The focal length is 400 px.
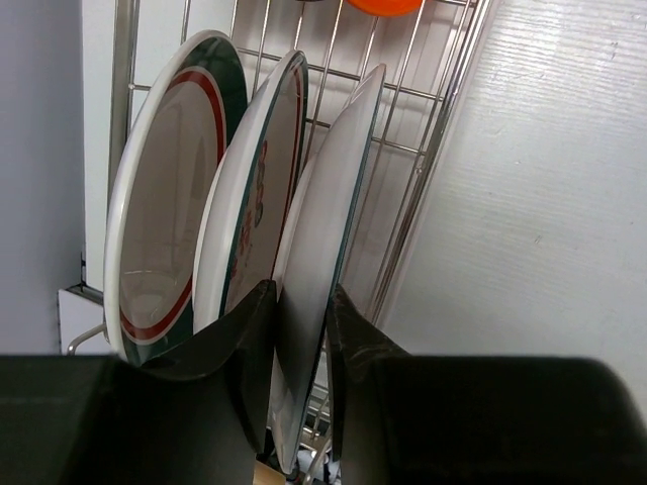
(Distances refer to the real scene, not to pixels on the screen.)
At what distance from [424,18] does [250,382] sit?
0.888ft

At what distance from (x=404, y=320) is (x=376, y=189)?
119 mm

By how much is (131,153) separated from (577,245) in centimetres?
29.3

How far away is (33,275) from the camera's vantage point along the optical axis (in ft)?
1.545

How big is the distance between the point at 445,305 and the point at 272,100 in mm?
243

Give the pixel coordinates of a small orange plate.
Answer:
(384,5)

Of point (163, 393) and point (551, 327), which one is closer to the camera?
point (163, 393)

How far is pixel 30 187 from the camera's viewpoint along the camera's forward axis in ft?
1.407

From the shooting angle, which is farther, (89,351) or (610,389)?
(89,351)

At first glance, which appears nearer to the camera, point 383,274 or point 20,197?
point 383,274

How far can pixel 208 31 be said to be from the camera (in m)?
0.181

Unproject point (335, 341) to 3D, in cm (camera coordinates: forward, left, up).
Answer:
(9.2, -0.4, -2.2)

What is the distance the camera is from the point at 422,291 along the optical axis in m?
0.335

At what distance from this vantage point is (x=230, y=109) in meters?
0.255

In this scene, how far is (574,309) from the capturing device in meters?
0.296

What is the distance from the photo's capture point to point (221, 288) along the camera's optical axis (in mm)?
143

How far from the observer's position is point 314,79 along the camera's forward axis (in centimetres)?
30.6

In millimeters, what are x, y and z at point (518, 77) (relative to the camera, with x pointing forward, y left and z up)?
(268, -138, 115)
